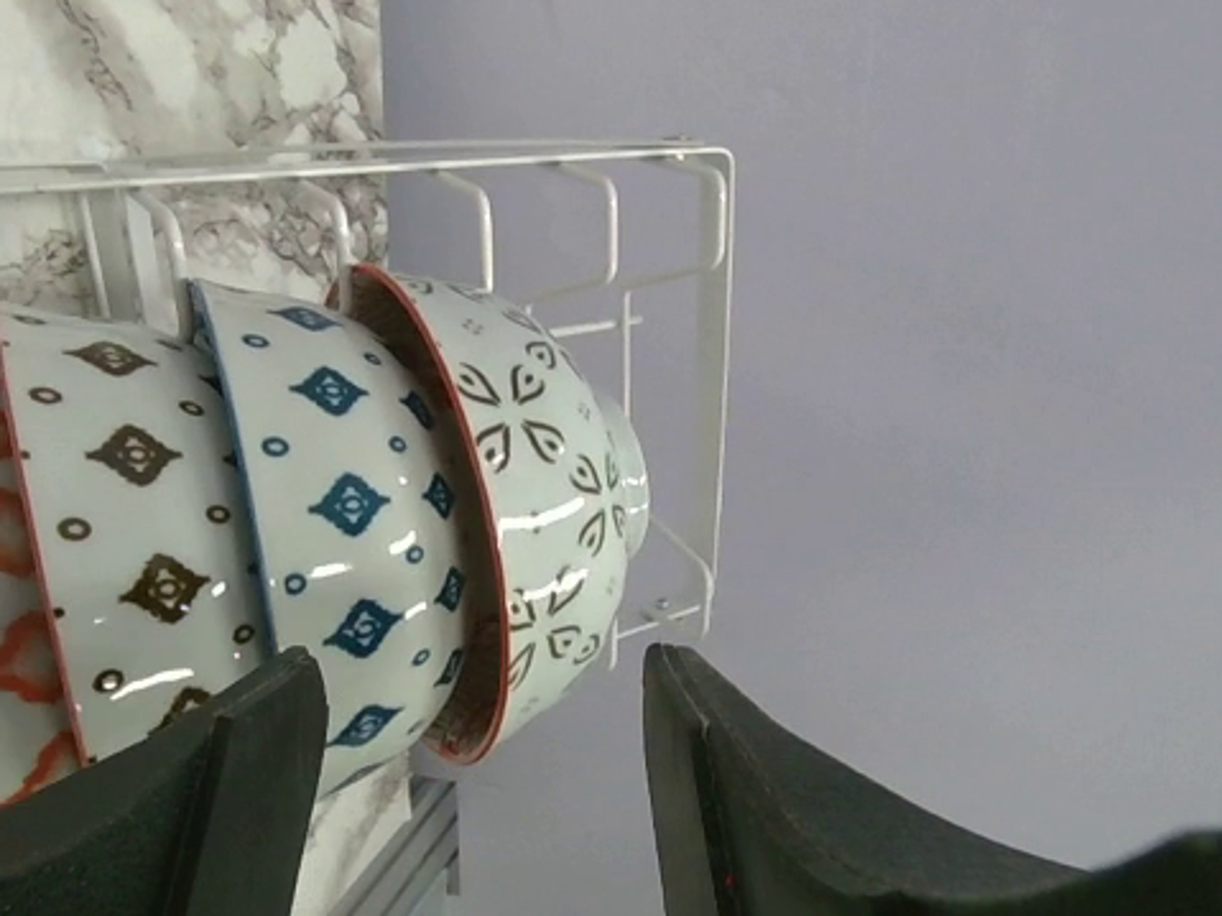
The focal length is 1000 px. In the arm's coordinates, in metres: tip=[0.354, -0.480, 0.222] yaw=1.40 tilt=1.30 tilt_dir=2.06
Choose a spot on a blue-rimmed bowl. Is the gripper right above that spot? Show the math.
Blue-rimmed bowl: pixel (358, 496)
Where the gripper would land: (204, 631)
Gap right in the image ≈ 0.022 m
Gap up in the image ≈ 0.019 m
Image right, in the arm's axes = (cos(yaw), sin(yaw)) = (cos(1.40), sin(1.40)) = (0.170, 0.985)
Image up, in the arm's axes = (-sin(yaw), cos(yaw)) = (-0.985, 0.170)
Move = gap right * image right + gap up * image up = 0.022 * (0.170, 0.985) + 0.019 * (-0.985, 0.170) = (-0.015, 0.025) m
Goal = tip + move = (0.354, -0.480) + (-0.015, 0.025) = (0.339, -0.455) m
Length of the move = sqrt((-0.015)^2 + 0.025^2) = 0.029 m
Lined up (within 0.02 m)? 0.029 >= 0.02, so no
